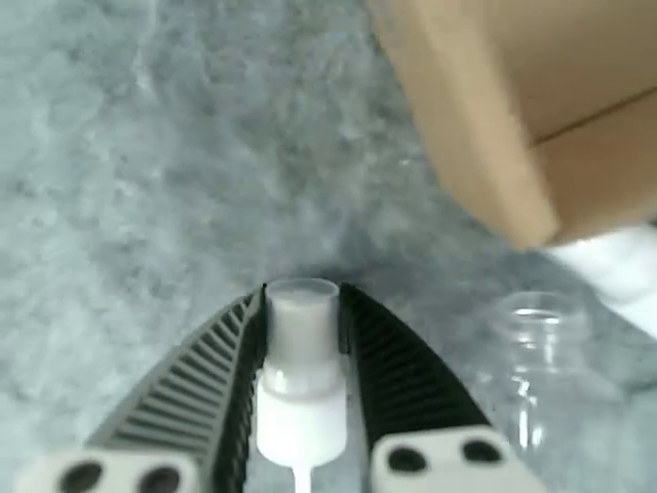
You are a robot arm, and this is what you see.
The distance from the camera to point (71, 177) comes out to 11.6cm.
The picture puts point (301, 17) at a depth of 10.5cm.
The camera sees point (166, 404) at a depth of 8.8cm.
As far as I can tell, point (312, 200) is 11.6cm from the camera.
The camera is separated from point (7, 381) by 13.4cm.
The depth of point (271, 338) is 11.8cm.
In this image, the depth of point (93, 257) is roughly 12.2cm.
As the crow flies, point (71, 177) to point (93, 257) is 2.1cm.
